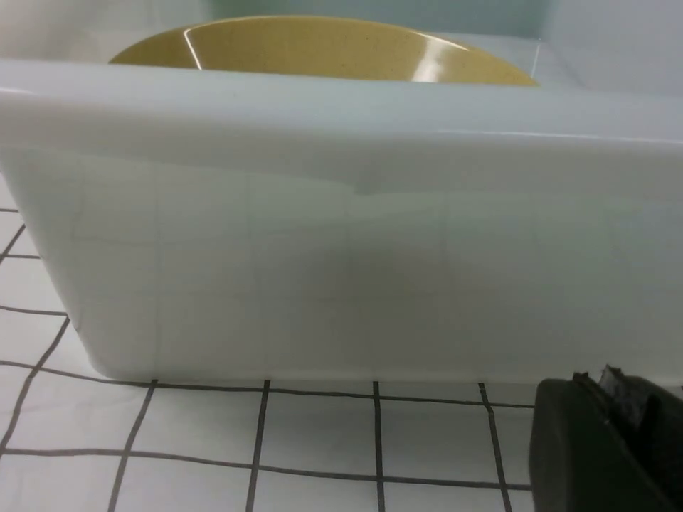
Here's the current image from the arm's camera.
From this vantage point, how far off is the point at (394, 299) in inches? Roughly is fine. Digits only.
9

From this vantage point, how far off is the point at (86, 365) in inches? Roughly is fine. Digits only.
11

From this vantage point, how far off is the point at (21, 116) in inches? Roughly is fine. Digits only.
7

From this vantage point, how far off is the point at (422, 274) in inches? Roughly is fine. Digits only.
9

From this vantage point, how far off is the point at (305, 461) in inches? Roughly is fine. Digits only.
10

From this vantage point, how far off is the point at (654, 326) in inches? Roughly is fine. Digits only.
10

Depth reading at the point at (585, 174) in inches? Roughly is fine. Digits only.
7

